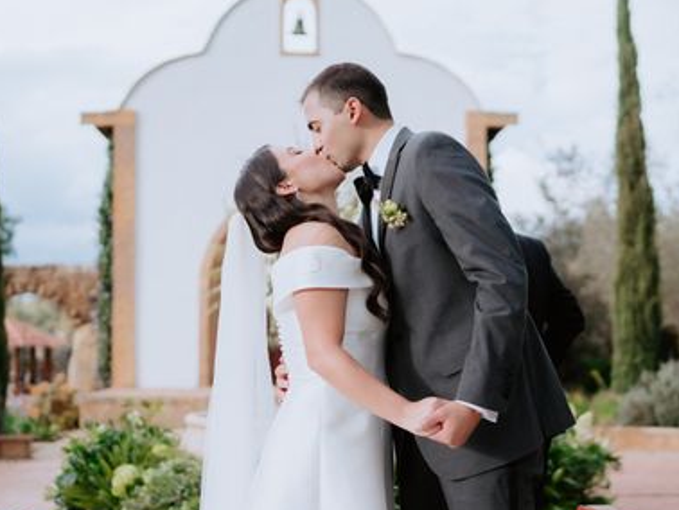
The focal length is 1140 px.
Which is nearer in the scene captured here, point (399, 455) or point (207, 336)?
point (399, 455)

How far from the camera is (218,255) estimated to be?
17309mm

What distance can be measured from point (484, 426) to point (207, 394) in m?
13.2

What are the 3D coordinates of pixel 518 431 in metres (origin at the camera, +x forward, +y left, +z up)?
(3.12, -0.49, -0.48)

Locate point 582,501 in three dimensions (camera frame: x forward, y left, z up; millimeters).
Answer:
(8119, -1733, -1759)

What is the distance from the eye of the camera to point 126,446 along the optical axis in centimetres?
884

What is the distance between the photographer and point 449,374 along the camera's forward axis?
3.12m

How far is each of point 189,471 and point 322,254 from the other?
528 centimetres

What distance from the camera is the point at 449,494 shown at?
3132 mm

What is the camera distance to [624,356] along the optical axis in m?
18.1

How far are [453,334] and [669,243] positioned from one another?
20.6 metres

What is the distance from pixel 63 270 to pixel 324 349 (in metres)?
24.0

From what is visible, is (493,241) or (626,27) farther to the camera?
(626,27)

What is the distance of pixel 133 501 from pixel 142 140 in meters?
10.0

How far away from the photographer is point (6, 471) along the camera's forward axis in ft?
42.2

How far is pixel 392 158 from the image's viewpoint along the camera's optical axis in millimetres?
3269

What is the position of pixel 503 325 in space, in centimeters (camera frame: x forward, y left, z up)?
(295, -42, -18)

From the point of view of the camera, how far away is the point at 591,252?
23020mm

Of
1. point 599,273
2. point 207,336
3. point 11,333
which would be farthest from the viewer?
point 11,333

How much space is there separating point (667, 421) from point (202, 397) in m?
6.27

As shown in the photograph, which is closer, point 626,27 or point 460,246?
point 460,246

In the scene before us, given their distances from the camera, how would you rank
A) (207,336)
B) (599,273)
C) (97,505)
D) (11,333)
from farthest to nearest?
(11,333)
(599,273)
(207,336)
(97,505)

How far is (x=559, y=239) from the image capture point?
77.9 feet
